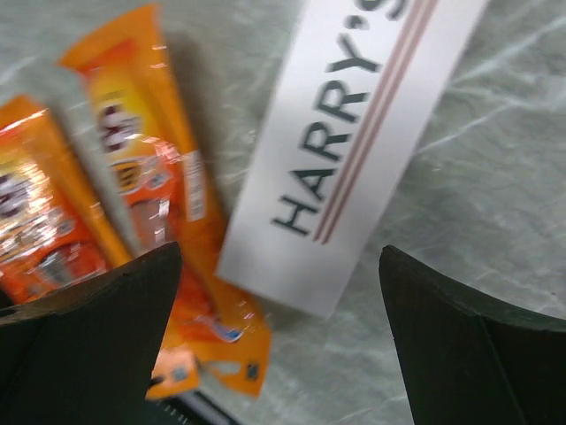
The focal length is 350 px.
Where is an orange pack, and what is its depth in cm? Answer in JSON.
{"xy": [120, 61], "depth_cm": 14.2}
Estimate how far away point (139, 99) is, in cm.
14.3
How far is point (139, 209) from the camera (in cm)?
15.6
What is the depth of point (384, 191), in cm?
13.5
